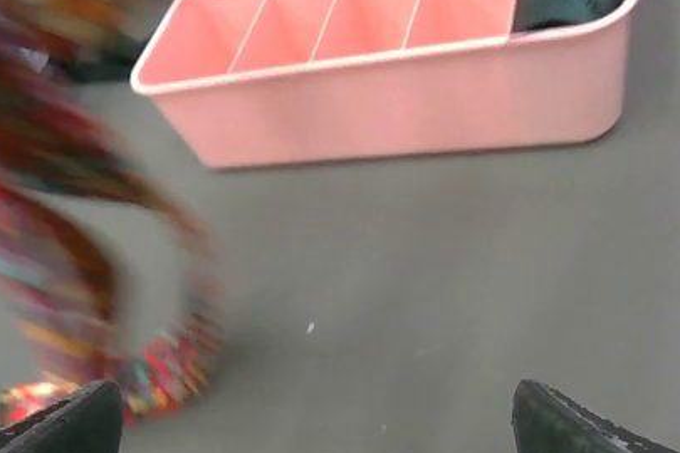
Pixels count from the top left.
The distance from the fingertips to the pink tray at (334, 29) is 35.0 centimeters.
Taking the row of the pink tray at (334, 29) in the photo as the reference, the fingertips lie below it.
